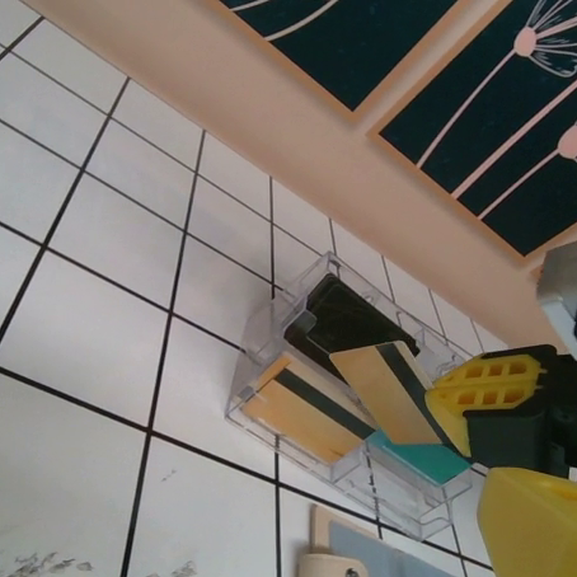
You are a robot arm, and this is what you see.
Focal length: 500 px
Q1. Where in the image do you see a credit card, and how far from the camera (in mm)? Answer in JSON.
A1. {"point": [388, 389], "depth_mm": 309}

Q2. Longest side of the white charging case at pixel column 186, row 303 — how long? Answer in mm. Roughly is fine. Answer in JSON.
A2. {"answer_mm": null}

